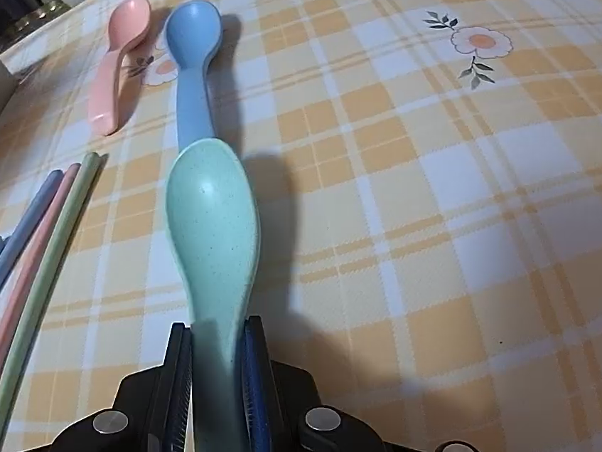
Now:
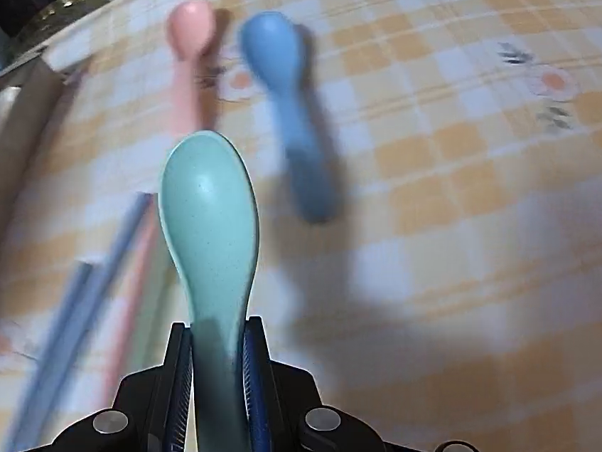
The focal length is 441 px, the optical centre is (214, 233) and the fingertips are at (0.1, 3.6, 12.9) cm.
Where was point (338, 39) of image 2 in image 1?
[264, 23]
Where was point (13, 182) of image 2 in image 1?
out of view
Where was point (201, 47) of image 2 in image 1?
[135, 39]
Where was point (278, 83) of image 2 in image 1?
[191, 62]
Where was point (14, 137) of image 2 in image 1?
out of view
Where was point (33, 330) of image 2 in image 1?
out of view
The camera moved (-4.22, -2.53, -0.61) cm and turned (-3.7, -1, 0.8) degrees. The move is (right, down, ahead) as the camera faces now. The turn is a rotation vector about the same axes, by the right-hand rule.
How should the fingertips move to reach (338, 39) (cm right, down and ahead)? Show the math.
Same point in image 1: (264, 23)
Lens distortion: too large to triangulate
Depth by eye ~ 23.9 cm
Right of the camera ~ 7.5 cm
Down from the camera ~ -11.6 cm
From the fingertips = (right, down, depth) - fingertips = (7.5, -11.6, 23.9) - (0.1, 3.6, 12.9) = (7.4, -15.2, 11.0) cm
Is that point where the fingertips would close? no
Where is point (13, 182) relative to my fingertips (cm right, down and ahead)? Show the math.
Same point in image 1: out of view, so can't triangulate
Depth by eye ~ 28.9 cm
Right of the camera ~ -14.3 cm
Down from the camera ~ -3.6 cm
From the fingertips = (right, down, depth) - fingertips = (-14.3, -3.6, 28.9) - (0.1, 3.6, 12.9) = (-14.4, -7.2, 16.0) cm
Is that point where the fingertips would close? no
